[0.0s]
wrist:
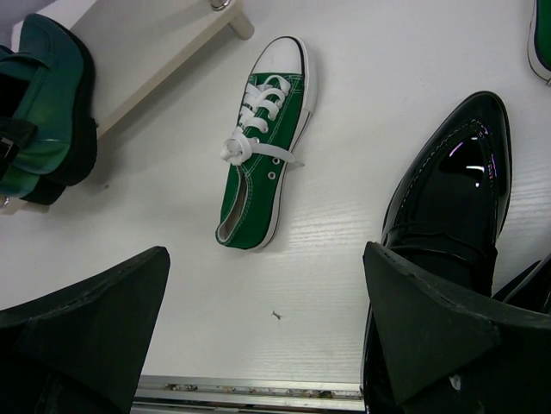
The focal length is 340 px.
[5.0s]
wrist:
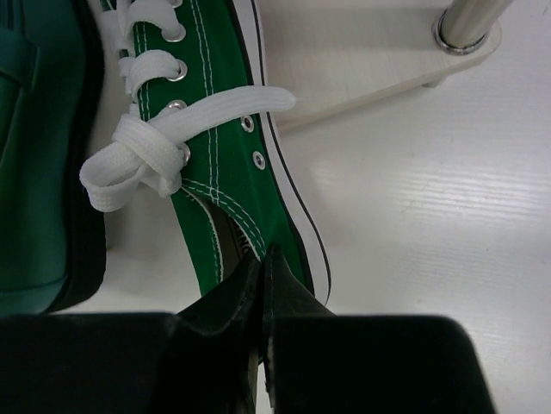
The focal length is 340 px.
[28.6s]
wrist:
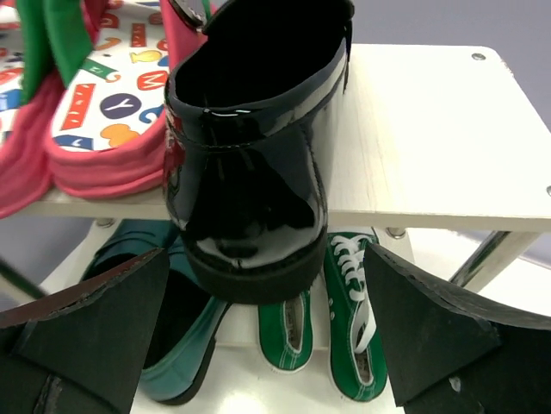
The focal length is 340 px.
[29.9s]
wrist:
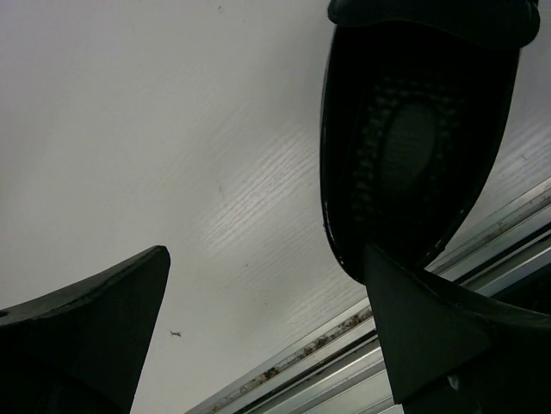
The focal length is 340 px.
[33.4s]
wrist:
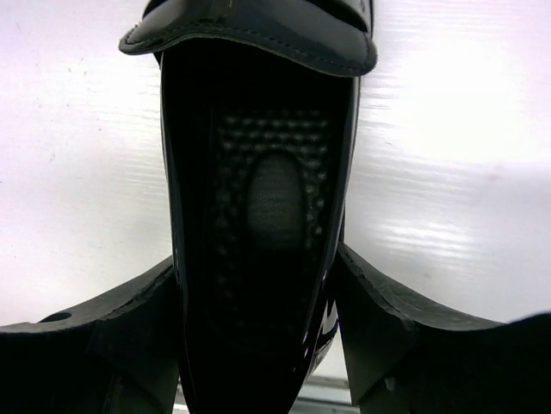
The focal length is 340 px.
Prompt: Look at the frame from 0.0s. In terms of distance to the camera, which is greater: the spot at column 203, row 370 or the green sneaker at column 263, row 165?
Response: Of the spot at column 203, row 370 and the green sneaker at column 263, row 165, the more remote from the camera is the spot at column 203, row 370.

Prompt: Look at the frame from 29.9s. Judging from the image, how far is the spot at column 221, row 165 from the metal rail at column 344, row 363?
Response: Between the spot at column 221, row 165 and the metal rail at column 344, row 363, the distance is 0.192 m.

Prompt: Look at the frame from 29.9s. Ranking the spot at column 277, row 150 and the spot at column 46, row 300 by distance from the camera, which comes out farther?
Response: Comparing the spot at column 277, row 150 with the spot at column 46, row 300, the object at greater depth is the spot at column 277, row 150.

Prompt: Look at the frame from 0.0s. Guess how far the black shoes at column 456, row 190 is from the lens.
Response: The camera sees the black shoes at column 456, row 190 at a depth of 0.284 m.

